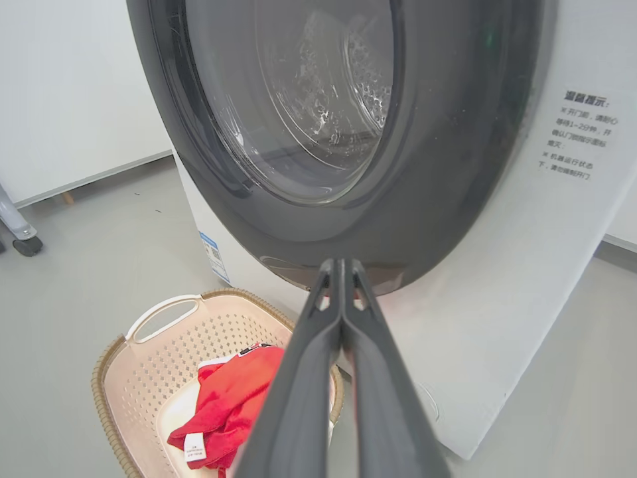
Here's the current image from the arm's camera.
Prompt: I need the actual distance from the point at column 124, row 148 to the point at column 402, row 162, not the on-screen one. Report lengths in meters. Digits only.
Response: 1.171

Prompt: Quick one: depth of the point at column 402, row 162 (meters)? Digits only.
Response: 0.196

Prompt: How far does the point at column 124, row 148 lie from the point of view of this shot (meters)? Digits only.
Response: 1.097

Prompt: What is the depth value of the point at column 442, row 135 (meters)? Digits only.
Response: 0.174

Prompt: Distance between the point at column 573, row 106 and the point at column 237, row 172 please
Report lengths in meters. Digits only.
Response: 0.313

Prompt: How far from the camera would you say the point at column 618, row 230 is (meters)? Digits only.
Response: 0.638

Prompt: Check whether the distance from the camera to the point at column 237, row 172 is below 0.6 m.
Response: yes

